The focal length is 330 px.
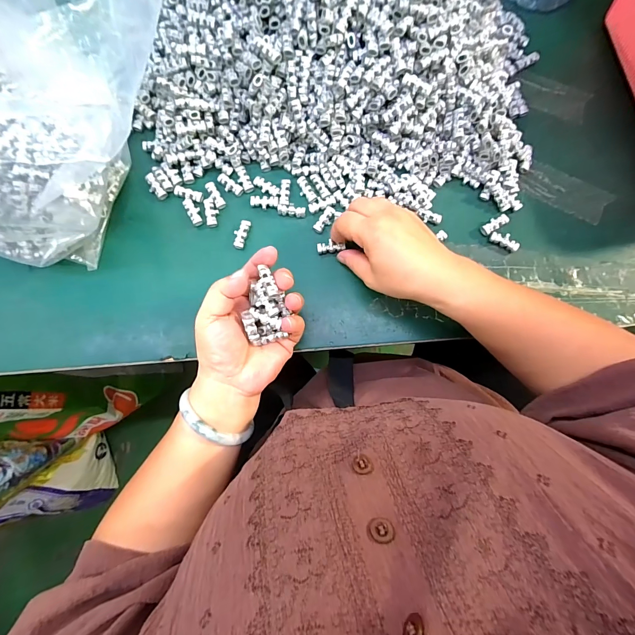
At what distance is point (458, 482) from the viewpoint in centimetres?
18.5

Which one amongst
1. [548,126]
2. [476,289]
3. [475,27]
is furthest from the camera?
[548,126]

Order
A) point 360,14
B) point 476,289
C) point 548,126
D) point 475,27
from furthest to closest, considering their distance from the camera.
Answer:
point 548,126 > point 475,27 > point 360,14 > point 476,289

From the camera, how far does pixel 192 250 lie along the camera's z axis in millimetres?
350

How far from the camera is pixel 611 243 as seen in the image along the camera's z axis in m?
0.353

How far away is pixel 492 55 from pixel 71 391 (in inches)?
34.35

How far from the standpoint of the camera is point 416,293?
0.277 meters

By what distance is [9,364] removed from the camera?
0.327 m

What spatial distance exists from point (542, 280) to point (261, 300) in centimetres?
29.6

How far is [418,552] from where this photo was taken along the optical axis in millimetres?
165

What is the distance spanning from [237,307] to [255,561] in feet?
0.602

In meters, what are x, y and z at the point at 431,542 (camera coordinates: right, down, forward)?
(0.058, 0.115, 0.165)

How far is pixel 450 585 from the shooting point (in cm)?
14.7

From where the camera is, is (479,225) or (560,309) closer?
(560,309)

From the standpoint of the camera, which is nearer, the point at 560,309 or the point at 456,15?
the point at 560,309

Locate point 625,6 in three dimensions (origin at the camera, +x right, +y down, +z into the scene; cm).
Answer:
(33.4, -33.7, 35.2)

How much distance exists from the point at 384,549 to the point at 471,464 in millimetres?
69

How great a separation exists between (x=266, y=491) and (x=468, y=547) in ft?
0.375

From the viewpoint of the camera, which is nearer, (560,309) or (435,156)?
(560,309)

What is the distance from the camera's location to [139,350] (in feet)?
1.069

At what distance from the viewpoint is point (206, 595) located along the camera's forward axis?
0.542 feet

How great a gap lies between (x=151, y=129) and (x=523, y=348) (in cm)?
44.1

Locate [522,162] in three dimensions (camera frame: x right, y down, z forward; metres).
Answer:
(0.225, -0.170, 0.357)
